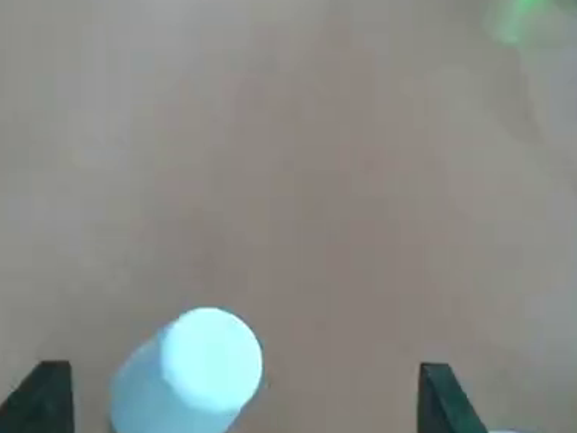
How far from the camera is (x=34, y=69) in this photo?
18.47 inches

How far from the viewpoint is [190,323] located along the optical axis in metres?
0.319

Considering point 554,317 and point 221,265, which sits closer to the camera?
point 221,265

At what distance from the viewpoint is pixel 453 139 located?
2.163ft

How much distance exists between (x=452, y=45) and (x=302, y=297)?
18.72 inches

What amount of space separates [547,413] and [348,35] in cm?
44.1

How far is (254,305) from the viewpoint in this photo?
44.1cm

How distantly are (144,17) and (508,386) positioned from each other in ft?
1.520

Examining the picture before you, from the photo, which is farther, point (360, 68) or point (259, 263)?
point (360, 68)

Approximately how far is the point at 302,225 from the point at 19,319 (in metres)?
0.229

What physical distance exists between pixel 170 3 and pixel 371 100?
23.1cm

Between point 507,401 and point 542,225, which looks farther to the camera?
point 542,225

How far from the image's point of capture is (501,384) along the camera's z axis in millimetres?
498

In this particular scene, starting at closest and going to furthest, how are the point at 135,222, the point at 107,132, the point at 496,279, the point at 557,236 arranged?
the point at 135,222
the point at 107,132
the point at 496,279
the point at 557,236

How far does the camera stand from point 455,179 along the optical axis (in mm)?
622

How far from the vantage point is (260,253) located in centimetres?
46.7

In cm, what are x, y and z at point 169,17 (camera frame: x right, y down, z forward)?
(-11.7, -19.6, 57.1)

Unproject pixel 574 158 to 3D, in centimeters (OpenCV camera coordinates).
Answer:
(36.1, -7.4, 74.9)

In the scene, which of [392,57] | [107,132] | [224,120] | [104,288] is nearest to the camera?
[104,288]

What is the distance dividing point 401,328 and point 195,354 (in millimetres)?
224

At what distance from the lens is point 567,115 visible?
80.1 cm

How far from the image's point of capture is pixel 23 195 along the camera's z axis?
1.340ft

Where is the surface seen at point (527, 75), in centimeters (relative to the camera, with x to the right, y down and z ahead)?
(33.3, -19.7, 81.9)
